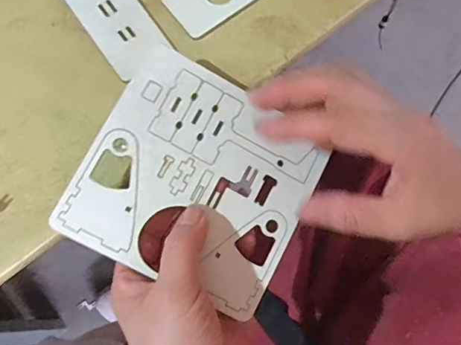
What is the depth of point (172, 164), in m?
0.310
